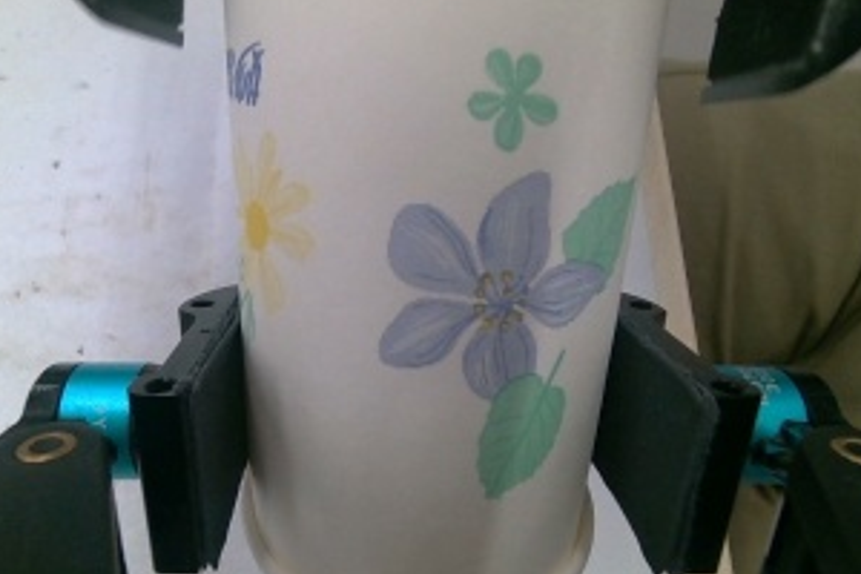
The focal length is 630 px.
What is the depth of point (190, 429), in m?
0.074
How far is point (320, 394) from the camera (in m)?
0.078
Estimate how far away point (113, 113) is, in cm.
22.1
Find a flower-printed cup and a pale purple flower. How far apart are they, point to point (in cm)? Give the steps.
Flower-printed cup: pixel (440, 104), depth: about 6.2 cm
Pale purple flower: pixel (500, 291), depth: about 7.0 cm
Gap in the image plane: about 2.0 cm
Depth gap = 7.0 - 6.2 = 0.8 cm
Total distance = sqrt(gap in the image plane^2 + depth gap^2) = sqrt(2.0^2 + 0.8^2) = 2.2 cm
